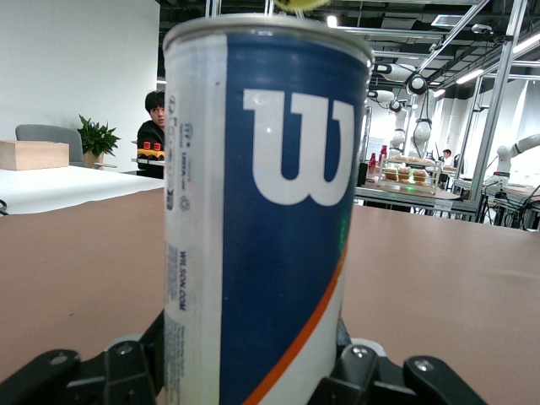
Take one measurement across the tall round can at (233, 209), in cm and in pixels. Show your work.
Actual span ~ 5.2 cm
Edge pixels: (167, 209), (351, 209)
Apparent span = 351 - 167 = 184 px
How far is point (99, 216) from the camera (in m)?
0.653
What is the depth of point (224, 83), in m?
0.076
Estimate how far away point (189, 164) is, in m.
0.082
